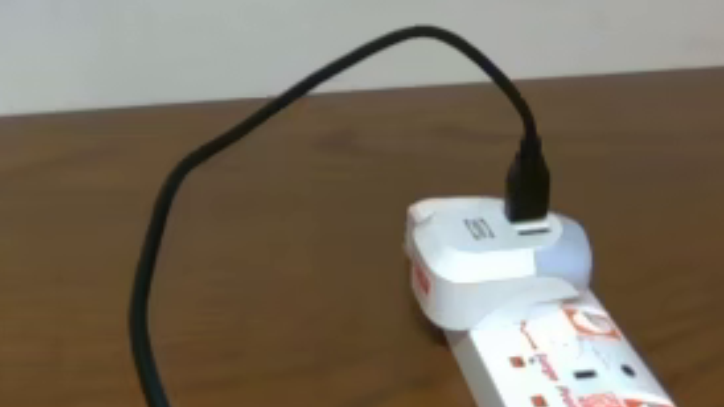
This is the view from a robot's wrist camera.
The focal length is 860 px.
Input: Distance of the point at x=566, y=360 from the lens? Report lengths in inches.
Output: about 13 in
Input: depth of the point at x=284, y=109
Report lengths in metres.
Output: about 0.60 m
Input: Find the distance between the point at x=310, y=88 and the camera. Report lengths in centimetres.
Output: about 62 cm
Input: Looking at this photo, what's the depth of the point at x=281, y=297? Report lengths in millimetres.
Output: about 407 mm
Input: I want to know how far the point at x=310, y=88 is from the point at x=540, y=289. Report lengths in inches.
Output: about 12 in
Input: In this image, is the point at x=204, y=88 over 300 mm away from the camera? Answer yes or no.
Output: yes
